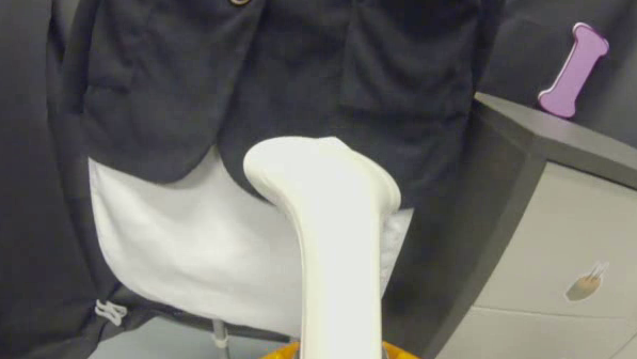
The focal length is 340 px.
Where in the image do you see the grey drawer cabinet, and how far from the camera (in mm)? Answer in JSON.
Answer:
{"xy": [592, 268], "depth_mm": 215}

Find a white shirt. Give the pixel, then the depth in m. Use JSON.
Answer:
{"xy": [187, 247], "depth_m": 0.325}

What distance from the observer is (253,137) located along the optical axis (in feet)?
0.92

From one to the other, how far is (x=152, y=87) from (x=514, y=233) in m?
0.34

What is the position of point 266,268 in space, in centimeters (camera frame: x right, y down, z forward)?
(-5.1, 9.7, 31.8)

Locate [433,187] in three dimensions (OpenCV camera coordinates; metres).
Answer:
(0.101, 0.007, 0.291)

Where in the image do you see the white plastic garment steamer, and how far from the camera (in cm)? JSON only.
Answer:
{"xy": [331, 268], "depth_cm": 12.8}

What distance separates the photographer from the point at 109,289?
1.14m

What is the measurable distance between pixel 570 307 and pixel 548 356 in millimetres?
95

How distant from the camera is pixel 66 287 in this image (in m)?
0.95

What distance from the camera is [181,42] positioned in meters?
0.27

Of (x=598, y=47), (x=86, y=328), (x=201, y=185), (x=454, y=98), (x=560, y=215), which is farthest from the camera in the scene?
(x=86, y=328)

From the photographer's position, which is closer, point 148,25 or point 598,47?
point 148,25

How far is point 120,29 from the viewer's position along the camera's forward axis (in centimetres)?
27.1

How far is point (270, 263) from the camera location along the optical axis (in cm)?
31.7

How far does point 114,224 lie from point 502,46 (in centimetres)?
83.6

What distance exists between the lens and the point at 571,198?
7.78 inches

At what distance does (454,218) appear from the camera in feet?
0.94

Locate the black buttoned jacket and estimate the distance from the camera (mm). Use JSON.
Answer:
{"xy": [293, 13], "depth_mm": 245}

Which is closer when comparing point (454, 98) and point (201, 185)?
point (454, 98)

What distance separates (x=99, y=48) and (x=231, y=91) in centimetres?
17.9
